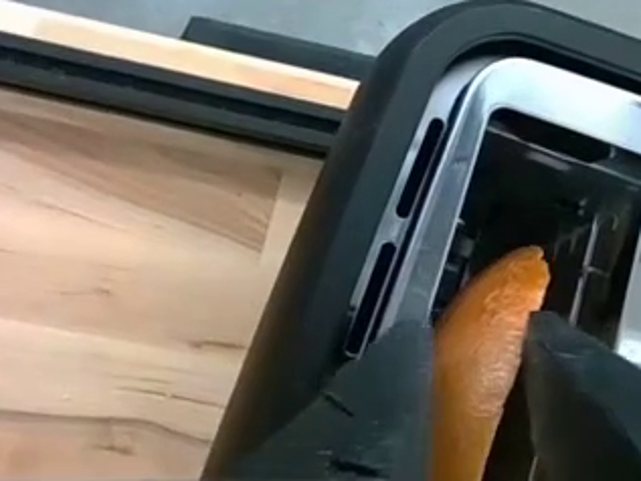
Input: Depth comparison between pixel (150, 116) and the tan-orange bagel slice @ (484, 360): which is farther? Answer in a sentence.
Output: The more distant is pixel (150, 116).
Input: Depth comparison between pixel (470, 89) and pixel (197, 211): which is farther? Answer in a sentence.
Output: The more distant is pixel (197, 211).
Input: Depth comparison between pixel (87, 245) and pixel (371, 465): which is farther? Answer in a sentence.
Output: The more distant is pixel (87, 245).
Input: Depth comparison between pixel (35, 180) and pixel (567, 110): which is farther? Answer in a sentence.
Output: The more distant is pixel (35, 180).
Input: Measure the straight-line distance from pixel (150, 116) to the tan-orange bagel slice @ (484, 360). Give it in centimeters. Tell me briefly.
Output: Best guess: 25.4 cm.
Input: Distance from pixel (371, 465) to pixel (470, 89)? Give it in centimeters. Tell me briefly.
Output: roughly 9.7 cm
